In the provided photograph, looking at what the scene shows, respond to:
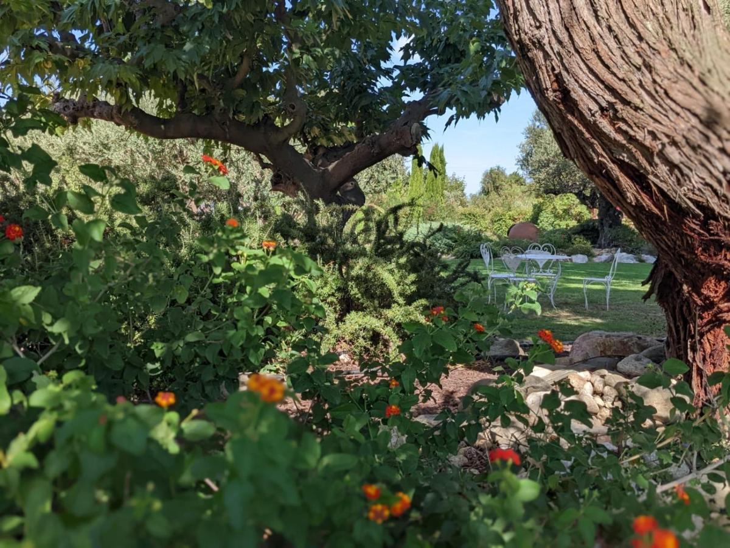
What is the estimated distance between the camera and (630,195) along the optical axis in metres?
2.15

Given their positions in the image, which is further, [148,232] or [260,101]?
[260,101]

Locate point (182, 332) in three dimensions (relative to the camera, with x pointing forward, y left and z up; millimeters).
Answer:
(1886, 607, -193)

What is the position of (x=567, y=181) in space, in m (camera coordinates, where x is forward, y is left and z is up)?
(25.27, -9.03, 4.10)

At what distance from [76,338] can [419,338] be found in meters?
1.01

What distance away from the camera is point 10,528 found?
73 centimetres

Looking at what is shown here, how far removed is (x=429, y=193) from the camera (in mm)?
22047

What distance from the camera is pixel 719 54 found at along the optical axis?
1821 millimetres

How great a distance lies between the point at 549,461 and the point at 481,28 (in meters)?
4.70

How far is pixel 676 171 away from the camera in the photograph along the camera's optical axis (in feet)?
6.36

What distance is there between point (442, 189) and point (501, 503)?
23.4m

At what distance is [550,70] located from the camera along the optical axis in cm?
208

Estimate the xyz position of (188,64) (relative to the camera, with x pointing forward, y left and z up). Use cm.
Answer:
(419, 130, 154)

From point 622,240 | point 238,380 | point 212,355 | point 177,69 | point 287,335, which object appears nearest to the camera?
point 212,355

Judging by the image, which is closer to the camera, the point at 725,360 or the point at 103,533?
the point at 103,533

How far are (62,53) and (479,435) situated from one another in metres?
4.72

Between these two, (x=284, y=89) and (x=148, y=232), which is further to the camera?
(x=284, y=89)

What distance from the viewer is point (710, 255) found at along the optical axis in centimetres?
226

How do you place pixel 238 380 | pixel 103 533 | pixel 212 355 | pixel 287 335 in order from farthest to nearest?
pixel 287 335
pixel 238 380
pixel 212 355
pixel 103 533

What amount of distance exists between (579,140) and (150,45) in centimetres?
340

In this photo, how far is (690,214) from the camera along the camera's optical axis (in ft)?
6.84

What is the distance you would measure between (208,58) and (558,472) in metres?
4.39

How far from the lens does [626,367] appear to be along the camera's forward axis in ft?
12.5
